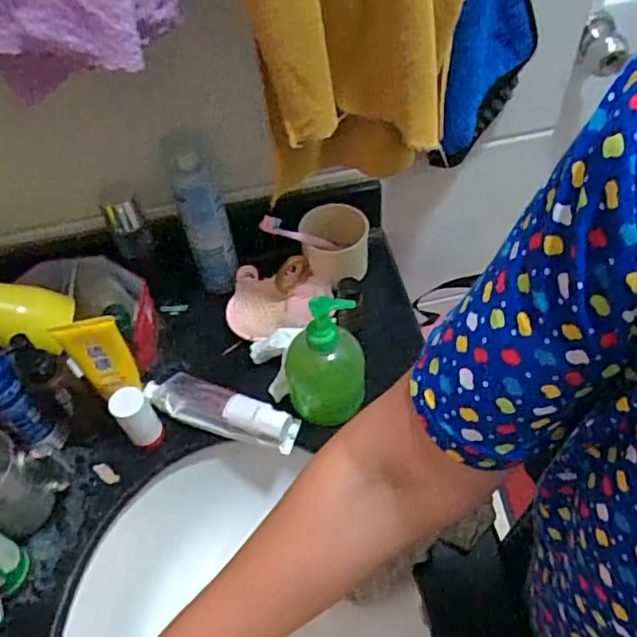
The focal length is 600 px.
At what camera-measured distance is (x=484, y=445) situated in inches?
11.91

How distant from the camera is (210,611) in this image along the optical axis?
14.61 inches

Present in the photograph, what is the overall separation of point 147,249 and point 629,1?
2.352 ft

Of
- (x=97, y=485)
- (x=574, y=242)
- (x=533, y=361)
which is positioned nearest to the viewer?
(x=574, y=242)

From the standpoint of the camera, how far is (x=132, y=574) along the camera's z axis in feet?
2.20

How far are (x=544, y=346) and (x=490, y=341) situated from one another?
0.03m

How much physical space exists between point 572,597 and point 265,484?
443 millimetres

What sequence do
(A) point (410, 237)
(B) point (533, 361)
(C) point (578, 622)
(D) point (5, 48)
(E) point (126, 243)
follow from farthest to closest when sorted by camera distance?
(A) point (410, 237)
(E) point (126, 243)
(D) point (5, 48)
(C) point (578, 622)
(B) point (533, 361)

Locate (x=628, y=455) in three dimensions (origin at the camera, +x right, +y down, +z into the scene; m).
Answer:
(0.142, 0.063, 0.268)

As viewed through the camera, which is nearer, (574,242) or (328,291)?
(574,242)

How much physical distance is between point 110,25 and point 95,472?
0.43m

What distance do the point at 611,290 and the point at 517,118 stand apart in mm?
599

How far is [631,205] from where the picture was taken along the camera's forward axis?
221 mm

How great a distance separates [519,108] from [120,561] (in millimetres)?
722

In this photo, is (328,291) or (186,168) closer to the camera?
(186,168)

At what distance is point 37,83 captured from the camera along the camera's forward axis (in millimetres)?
460

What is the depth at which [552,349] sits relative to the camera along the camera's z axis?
26.0cm

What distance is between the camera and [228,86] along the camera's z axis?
0.63 m

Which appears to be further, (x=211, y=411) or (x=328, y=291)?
(x=328, y=291)

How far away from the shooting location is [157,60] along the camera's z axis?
55.4 cm

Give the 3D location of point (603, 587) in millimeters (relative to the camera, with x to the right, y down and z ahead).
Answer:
(142, 134, 287)

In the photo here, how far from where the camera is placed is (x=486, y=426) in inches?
11.52

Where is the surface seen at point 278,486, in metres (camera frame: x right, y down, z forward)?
(-0.049, 0.205, 0.715)
